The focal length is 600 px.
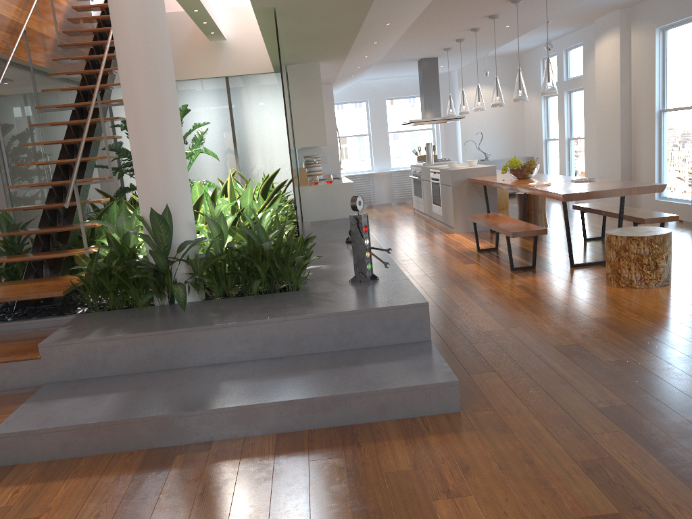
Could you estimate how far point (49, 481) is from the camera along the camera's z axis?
2476 mm

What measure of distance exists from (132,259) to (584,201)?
26.3 feet

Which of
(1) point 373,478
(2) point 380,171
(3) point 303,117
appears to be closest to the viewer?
(1) point 373,478

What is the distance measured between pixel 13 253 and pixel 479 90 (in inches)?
217

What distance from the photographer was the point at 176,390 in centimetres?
292

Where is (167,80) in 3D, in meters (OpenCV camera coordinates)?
(-1.09, -1.09, 3.64)

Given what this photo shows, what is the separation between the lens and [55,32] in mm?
6205

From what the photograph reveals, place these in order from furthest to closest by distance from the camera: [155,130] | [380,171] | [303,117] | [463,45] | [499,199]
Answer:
[380,171], [499,199], [463,45], [303,117], [155,130]

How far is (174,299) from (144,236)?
0.43 metres

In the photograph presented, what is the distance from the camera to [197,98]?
7.77 meters

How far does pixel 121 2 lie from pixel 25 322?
2.01 meters

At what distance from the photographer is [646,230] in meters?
4.62

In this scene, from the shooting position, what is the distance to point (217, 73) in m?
7.65

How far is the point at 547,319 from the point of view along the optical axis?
156 inches

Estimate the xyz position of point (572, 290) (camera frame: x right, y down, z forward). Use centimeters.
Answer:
(175, 24, 463)

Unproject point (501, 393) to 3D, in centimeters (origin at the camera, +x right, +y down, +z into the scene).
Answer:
(75, 65, 291)

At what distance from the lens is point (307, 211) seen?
7468mm

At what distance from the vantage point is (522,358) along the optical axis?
334 centimetres

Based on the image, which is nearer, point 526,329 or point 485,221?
point 526,329

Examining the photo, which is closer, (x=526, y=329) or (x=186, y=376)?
(x=186, y=376)

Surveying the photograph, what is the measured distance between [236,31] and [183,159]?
175 inches

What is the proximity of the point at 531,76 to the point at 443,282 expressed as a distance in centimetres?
768

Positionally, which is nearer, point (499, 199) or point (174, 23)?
point (174, 23)
